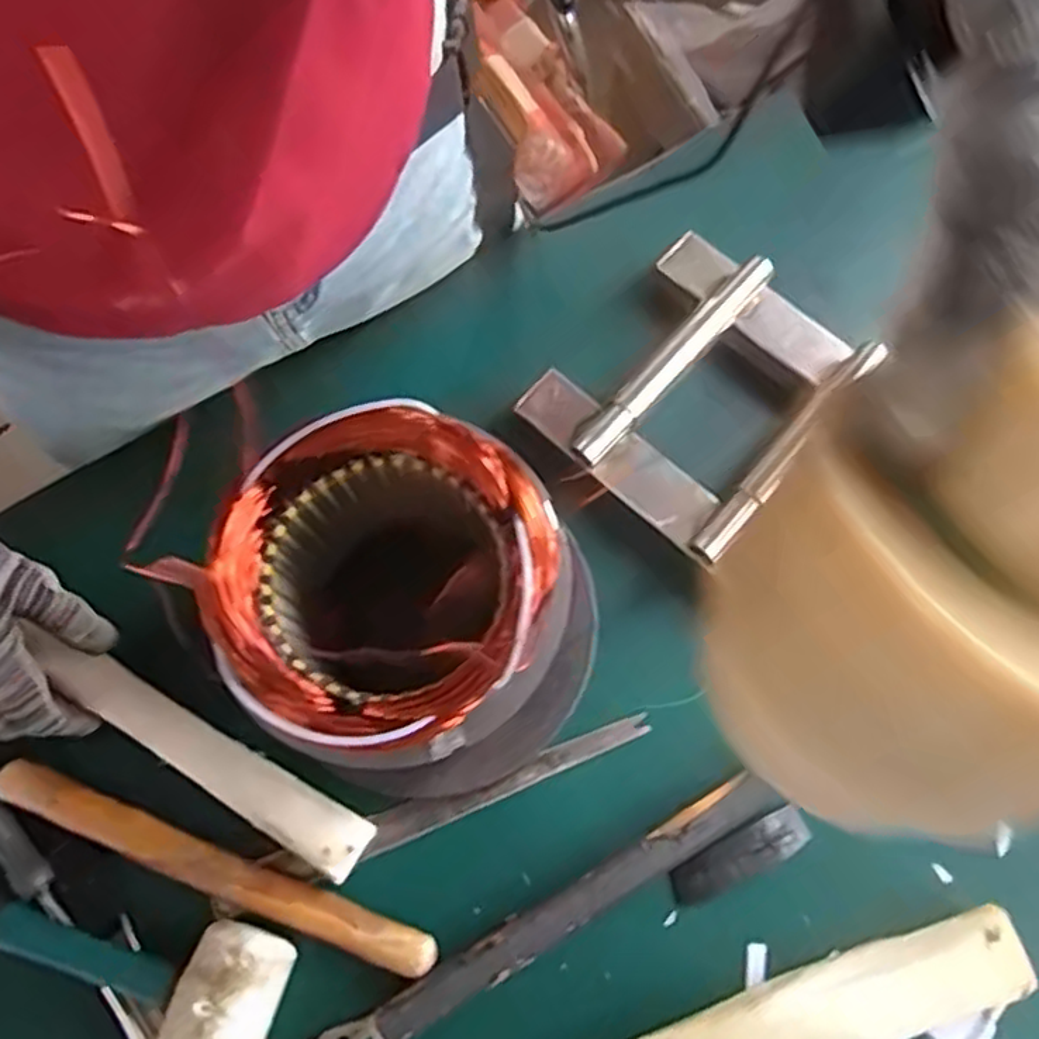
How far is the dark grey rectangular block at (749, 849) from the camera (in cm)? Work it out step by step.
Opposite edges: (671, 890), (806, 823)
Real span ≈ 8.4 cm
Apparent span = sqrt((806 - 671)^2 + (890 - 823)^2) = 151 px
Focal length ≈ 820 px
Depth = focal length * real span / apparent span = 820 * 8.4 / 151 = 45.6 cm
